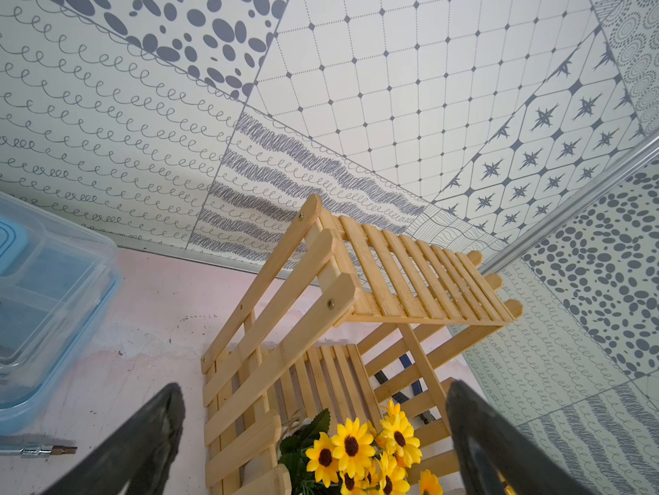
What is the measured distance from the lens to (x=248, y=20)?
0.300 meters

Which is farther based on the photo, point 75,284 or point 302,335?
point 75,284

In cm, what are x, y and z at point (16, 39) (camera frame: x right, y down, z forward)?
(-31.3, -19.4, 25.4)

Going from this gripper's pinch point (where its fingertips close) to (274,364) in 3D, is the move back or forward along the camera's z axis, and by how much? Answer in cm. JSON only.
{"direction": "forward", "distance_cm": 13.2}

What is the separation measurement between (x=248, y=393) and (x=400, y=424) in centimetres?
13.7

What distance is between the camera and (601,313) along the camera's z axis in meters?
0.663

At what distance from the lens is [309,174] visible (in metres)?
0.460

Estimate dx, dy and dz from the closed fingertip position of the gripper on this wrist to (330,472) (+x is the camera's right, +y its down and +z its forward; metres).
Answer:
(0.006, 0.121, 0.131)

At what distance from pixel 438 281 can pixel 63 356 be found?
0.360 metres

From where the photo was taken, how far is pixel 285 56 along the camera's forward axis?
1.095ft

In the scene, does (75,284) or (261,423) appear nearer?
(261,423)

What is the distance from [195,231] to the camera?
476 millimetres

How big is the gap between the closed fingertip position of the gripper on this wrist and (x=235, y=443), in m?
0.219

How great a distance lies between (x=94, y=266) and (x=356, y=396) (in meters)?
0.409

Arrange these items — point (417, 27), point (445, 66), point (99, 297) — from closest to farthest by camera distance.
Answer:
point (99, 297), point (417, 27), point (445, 66)

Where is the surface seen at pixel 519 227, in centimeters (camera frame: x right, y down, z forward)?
(50.1, -5.1, 76.3)

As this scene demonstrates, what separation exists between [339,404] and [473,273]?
0.272 meters

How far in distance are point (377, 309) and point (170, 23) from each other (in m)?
0.344

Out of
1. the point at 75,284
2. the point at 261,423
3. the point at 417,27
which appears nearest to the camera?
the point at 261,423

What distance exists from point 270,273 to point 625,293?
2.617 feet

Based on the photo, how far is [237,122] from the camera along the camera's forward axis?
1.218 feet

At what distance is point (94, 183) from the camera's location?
37.1 centimetres

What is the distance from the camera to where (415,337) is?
0.447 m

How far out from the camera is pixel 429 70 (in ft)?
1.306

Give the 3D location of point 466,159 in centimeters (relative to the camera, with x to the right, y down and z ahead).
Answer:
(25.9, -15.8, 53.8)

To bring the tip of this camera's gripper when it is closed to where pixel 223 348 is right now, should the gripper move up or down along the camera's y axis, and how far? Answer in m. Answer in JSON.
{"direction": "down", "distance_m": 0.065}
